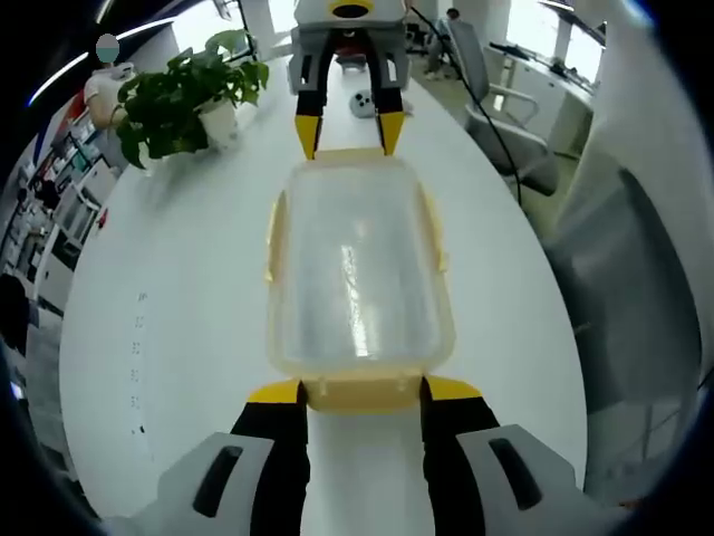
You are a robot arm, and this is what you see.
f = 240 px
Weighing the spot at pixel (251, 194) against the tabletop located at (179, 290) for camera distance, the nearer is the tabletop located at (179, 290).
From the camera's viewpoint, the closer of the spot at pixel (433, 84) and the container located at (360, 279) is the container located at (360, 279).
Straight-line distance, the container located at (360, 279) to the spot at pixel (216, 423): 0.222 m.
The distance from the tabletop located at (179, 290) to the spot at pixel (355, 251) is 0.253 m.
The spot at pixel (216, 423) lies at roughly 0.177 m from the camera.
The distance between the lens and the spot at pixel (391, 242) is 0.223 m.
